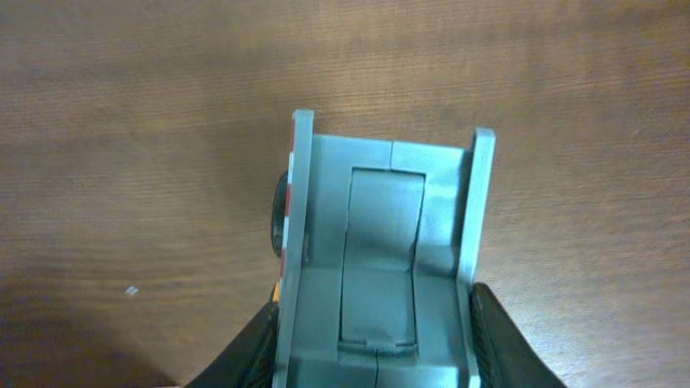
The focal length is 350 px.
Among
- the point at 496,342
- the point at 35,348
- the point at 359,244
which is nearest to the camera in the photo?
the point at 496,342

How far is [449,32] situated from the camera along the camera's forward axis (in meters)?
0.218

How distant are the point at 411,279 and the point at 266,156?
0.148m

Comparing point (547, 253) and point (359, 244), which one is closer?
point (359, 244)

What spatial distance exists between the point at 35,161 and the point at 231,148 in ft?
0.390

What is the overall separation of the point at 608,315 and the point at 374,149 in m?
0.229

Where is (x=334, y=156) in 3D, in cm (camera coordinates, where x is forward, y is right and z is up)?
(8.6, -0.2, 0.9)

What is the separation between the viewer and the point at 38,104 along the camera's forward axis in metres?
0.210

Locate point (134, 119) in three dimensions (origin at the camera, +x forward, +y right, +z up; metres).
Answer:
(0.212, -0.127, 0.045)

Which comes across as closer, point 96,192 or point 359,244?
point 359,244

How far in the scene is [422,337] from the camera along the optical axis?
78mm

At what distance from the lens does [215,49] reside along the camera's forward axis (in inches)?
8.42

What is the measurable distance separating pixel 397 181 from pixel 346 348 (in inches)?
1.58

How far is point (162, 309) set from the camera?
8.34 inches

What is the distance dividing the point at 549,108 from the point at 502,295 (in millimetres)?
122

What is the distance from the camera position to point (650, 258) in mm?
222

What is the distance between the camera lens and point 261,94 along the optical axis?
0.214 m

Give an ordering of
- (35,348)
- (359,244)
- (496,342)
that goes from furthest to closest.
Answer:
(35,348) > (359,244) > (496,342)

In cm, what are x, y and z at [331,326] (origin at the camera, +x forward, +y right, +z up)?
(7.9, -0.2, -3.0)

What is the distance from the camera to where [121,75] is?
0.695 ft

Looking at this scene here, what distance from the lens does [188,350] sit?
212 mm

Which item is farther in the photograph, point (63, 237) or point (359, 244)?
point (63, 237)

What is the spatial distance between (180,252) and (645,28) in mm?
325
